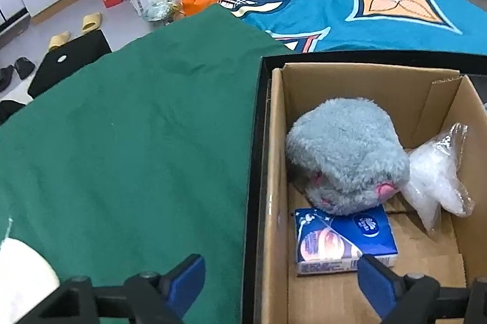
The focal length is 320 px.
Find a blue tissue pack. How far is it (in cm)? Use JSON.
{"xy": [329, 245], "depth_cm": 21.2}
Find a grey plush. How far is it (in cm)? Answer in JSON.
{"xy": [346, 154], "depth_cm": 19.6}
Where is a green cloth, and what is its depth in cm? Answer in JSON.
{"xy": [120, 173], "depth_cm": 31.4}
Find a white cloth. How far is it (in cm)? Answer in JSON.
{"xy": [22, 277], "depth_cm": 24.9}
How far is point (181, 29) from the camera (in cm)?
45.3
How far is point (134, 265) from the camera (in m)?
0.259
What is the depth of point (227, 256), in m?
0.258
